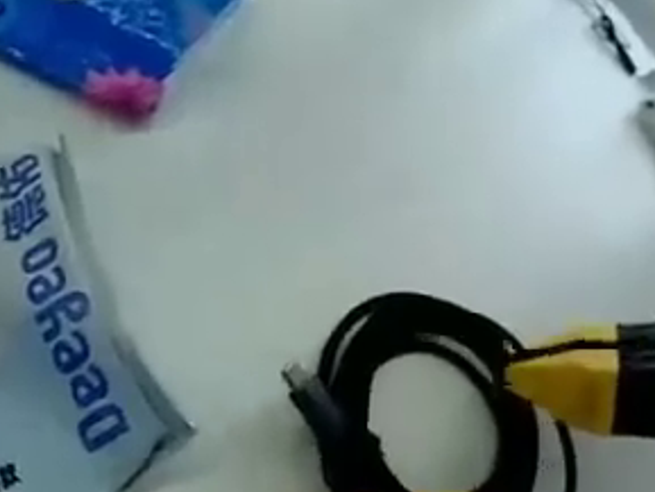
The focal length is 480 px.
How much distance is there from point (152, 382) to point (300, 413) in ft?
0.194

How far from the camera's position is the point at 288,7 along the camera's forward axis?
26.1 centimetres

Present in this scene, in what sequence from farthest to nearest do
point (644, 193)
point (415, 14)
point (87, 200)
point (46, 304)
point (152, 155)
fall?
1. point (644, 193)
2. point (415, 14)
3. point (152, 155)
4. point (87, 200)
5. point (46, 304)

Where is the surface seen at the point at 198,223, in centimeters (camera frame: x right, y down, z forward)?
(-4.6, -0.8, 16.6)

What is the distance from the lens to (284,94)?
0.722 feet

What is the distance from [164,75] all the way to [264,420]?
0.131m

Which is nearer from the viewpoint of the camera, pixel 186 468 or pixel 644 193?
pixel 186 468

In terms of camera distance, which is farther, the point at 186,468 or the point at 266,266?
the point at 266,266

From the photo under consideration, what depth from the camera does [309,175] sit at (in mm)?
202

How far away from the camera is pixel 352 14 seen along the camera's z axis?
0.291m

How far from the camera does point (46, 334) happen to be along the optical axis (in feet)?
0.355

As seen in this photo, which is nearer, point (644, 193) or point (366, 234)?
point (366, 234)

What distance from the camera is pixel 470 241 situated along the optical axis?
0.234m

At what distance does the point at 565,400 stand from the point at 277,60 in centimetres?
20.2

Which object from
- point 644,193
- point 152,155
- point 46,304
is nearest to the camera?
point 46,304

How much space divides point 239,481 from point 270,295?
64mm

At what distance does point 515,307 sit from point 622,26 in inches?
51.66

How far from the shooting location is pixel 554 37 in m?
0.532

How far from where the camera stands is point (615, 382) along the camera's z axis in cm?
13.6

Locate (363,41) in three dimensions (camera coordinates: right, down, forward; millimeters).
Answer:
(20, -126, 279)

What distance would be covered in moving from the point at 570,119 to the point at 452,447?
0.353m

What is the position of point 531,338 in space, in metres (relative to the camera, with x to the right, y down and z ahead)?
(0.101, 0.045, 0.222)

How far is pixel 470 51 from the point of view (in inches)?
13.94
